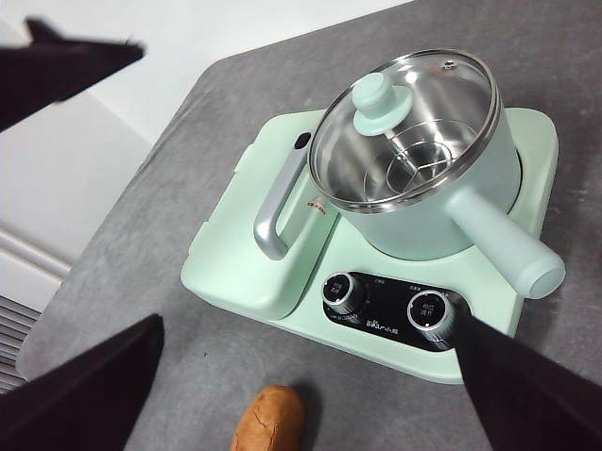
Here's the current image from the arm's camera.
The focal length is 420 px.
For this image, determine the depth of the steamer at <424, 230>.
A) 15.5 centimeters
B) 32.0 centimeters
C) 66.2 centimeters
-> B
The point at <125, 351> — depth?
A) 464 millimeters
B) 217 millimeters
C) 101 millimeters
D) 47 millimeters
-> C
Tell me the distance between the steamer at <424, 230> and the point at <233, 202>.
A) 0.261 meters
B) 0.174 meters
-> A
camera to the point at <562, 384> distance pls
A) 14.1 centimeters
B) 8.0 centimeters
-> B
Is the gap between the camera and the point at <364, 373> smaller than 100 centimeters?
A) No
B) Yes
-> B
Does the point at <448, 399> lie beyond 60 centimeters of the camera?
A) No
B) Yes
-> A
